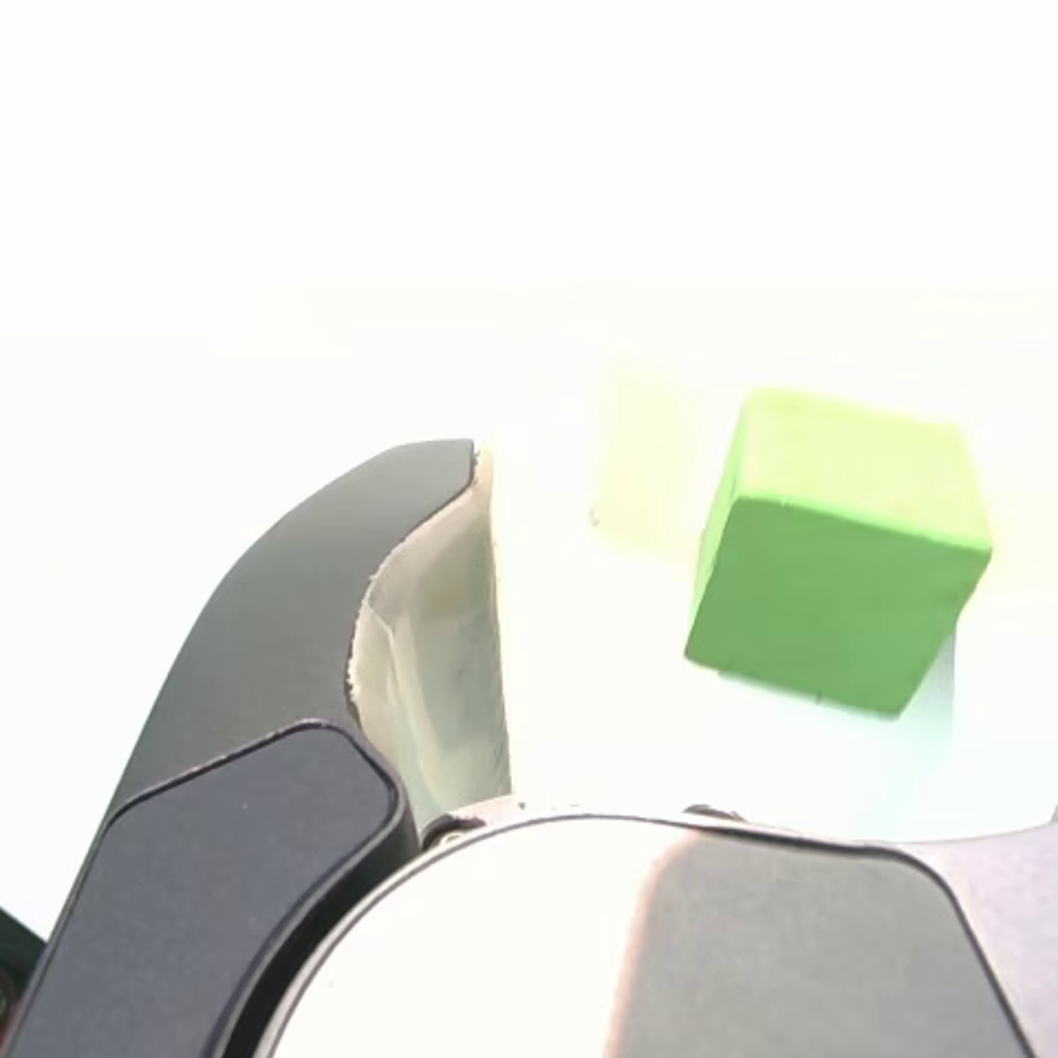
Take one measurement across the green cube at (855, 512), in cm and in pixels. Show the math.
Real size: about 5.5 cm
Endpoints: (804, 695), (884, 413)
Apparent size = sqrt((884 - 804)^2 + (695 - 413)^2) = 293 px
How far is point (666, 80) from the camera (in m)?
0.147
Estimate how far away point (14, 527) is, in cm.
26.1
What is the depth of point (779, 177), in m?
0.150
